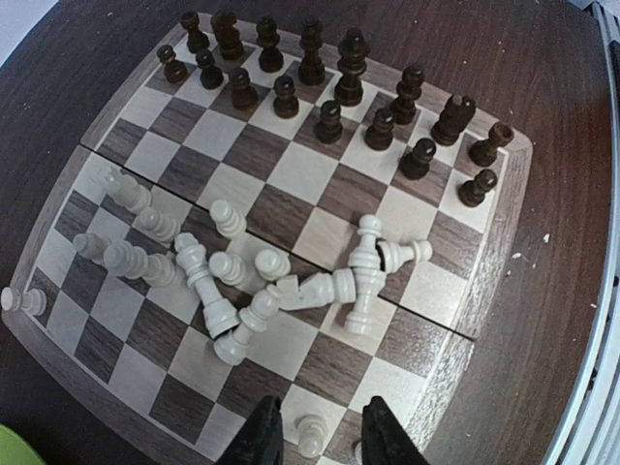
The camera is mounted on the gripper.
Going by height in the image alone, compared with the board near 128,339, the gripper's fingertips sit lower.
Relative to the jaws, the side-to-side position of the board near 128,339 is 0.108 m to the left.
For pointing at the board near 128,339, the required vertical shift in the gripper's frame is down.
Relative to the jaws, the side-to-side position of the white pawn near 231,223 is 0.045 m to the left.
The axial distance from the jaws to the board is 0.055 m.
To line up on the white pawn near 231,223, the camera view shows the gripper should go up.
